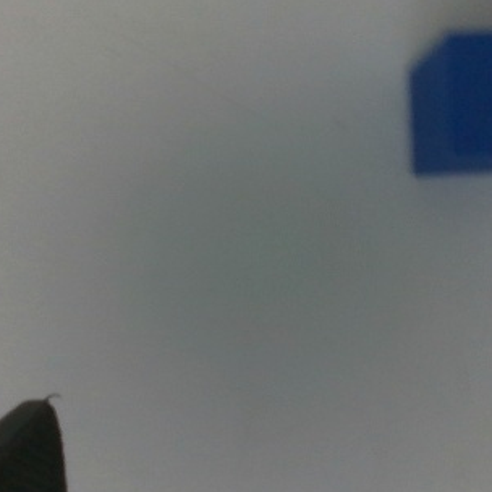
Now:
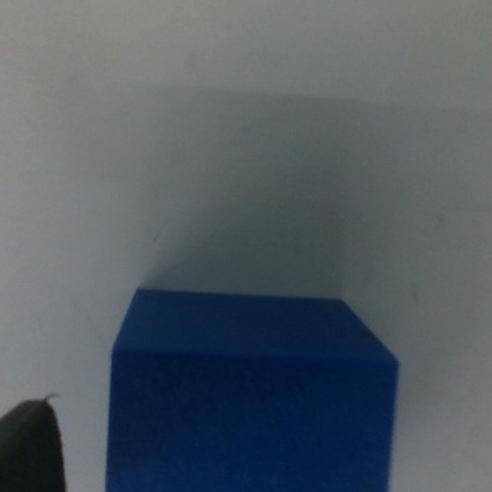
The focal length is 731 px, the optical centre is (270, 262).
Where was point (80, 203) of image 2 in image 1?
[350, 7]
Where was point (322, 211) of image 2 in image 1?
out of view
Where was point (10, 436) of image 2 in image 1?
on the gripper
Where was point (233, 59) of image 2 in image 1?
out of view
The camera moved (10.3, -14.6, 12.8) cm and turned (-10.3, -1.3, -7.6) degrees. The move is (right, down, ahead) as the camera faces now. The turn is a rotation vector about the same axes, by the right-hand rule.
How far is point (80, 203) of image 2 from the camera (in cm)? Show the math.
In image 1: (350, 7)
Lens distortion: small
Corrected for the turn = (350, 7) rotated by (10.3, 1.3, 7.6) degrees = (419, -137)
Parallax in y = -137 - 203 = -340 px
Pixels from centre = -137 - 262 = -399 px
Depth = (focal length × move down - pixels from centre × move ahead) / parallax = (731 × (-14.6) - (-399) × 12.8) / (-340) = (-10672.6 - (-5107.2)) / (-340) = -5565.4 / (-340) = 16.4 cm
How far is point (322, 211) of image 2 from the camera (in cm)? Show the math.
In image 1: out of view, so can't triangulate
Depth ≈ 16.8 cm
